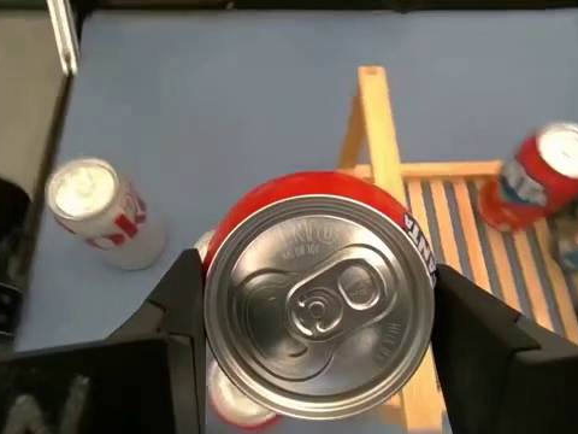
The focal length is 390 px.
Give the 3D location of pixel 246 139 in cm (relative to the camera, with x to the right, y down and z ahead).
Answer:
(-5.2, -9.6, 48.4)

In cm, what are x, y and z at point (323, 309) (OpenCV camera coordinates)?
(0.8, 2.2, 9.3)

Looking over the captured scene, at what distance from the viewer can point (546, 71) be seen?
52.3cm

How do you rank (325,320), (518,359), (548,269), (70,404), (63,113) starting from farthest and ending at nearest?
(63,113) > (548,269) > (325,320) > (518,359) > (70,404)

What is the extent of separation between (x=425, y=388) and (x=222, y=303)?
0.167 meters

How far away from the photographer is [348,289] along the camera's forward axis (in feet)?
0.303

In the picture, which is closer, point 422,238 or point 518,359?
point 518,359

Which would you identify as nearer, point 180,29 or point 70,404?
point 70,404

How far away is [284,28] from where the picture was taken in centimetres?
56.3

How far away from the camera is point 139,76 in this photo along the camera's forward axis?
0.529 m

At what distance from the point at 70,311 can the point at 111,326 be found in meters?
0.047

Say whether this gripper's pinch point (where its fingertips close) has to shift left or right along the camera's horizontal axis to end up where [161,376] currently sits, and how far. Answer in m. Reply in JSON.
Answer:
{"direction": "left", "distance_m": 0.033}

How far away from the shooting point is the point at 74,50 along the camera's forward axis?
20.50 inches

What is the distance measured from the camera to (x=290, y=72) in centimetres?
52.7

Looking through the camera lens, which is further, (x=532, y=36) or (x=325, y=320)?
(x=532, y=36)

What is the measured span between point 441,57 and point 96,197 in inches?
18.69

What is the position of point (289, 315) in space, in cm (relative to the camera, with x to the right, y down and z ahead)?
(0.0, 2.3, 9.3)

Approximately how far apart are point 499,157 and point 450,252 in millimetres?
148

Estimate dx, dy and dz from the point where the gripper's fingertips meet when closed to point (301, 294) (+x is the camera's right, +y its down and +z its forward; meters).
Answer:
(-0.011, 0.000, -0.016)

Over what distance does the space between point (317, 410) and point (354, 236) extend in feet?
0.141

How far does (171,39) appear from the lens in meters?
0.556

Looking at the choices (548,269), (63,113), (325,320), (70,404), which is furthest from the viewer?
(63,113)

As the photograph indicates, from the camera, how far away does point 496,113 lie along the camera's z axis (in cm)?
49.3

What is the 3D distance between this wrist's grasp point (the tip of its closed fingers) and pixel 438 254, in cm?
34.1

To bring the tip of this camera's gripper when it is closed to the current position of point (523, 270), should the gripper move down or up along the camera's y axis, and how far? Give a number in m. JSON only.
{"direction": "down", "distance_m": 0.038}

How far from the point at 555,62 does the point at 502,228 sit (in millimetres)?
296

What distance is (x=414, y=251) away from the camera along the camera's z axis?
90 millimetres
